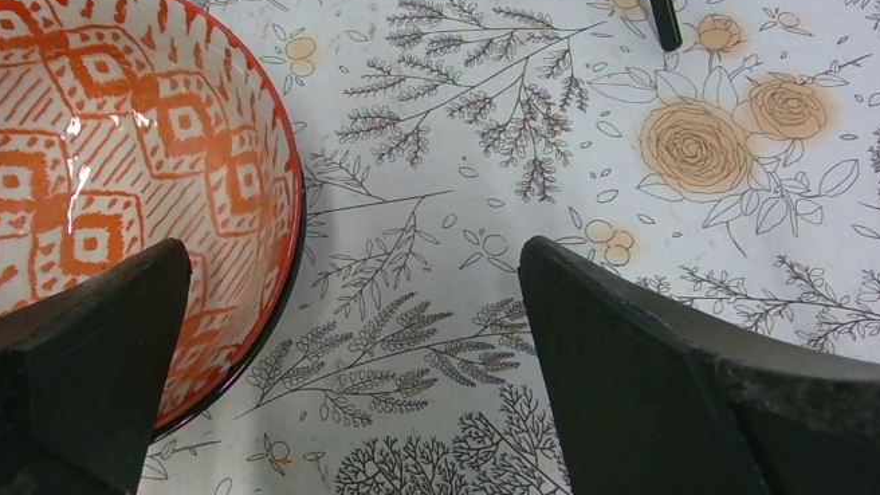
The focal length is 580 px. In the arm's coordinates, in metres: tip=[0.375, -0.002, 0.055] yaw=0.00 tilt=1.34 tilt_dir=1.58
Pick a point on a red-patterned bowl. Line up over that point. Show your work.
Red-patterned bowl: at (63, 132)
Going straight down, the gripper lands at: (364, 303)
Error right in the image ≈ -0.091 m
Error up in the image ≈ 0.044 m
Image right, in the arm's axes = (cos(yaw), sin(yaw)) = (cos(0.00), sin(0.00)) = (1.000, 0.000)
Image up, in the arm's axes = (-sin(yaw), cos(yaw)) = (0.000, 1.000)
Move = error right × image right + error up × image up = -0.091 × (1.000, 0.000) + 0.044 × (0.000, 1.000) = (-0.091, 0.044) m
Goal = tip + move = (0.375, -0.002) + (-0.091, 0.044) = (0.284, 0.042) m
Distance to move = √((-0.091)² + 0.044²) = 0.101 m
Lined up to begin with (within 0.02 m)? 0.101 ≥ 0.02, so no
